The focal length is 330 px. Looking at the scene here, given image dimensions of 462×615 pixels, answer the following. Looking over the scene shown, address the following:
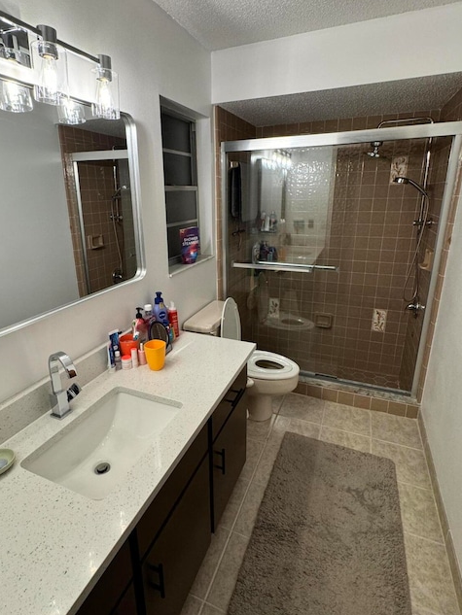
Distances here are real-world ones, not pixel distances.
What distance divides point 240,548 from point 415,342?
177cm

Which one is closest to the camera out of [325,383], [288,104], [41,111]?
[41,111]

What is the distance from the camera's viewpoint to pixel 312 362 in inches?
115

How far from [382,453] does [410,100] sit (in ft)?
7.54

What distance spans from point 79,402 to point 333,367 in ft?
7.18

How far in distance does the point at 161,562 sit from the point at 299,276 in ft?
7.64

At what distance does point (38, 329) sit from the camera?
1113 millimetres

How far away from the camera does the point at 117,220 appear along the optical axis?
1446mm

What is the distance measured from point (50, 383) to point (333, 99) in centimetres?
228

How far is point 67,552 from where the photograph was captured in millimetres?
716

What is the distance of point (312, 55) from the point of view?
1.85m

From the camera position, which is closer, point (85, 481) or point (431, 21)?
point (85, 481)

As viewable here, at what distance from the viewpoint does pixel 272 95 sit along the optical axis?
1.98m

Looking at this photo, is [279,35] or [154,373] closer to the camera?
[154,373]

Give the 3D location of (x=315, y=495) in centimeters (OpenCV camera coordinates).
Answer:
(44, 99, 183)

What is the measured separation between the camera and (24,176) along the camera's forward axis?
1.07 m

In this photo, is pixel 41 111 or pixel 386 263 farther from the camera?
pixel 386 263

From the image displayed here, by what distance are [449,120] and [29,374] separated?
283 cm

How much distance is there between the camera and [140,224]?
1545 millimetres

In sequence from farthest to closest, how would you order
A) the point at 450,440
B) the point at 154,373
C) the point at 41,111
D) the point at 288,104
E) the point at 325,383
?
1. the point at 325,383
2. the point at 288,104
3. the point at 450,440
4. the point at 154,373
5. the point at 41,111

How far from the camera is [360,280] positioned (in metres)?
2.90

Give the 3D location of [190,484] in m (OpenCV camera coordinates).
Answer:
(-0.14, 0.60, 1.14)

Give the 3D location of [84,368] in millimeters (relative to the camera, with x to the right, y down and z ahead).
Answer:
(-601, 244, 1307)
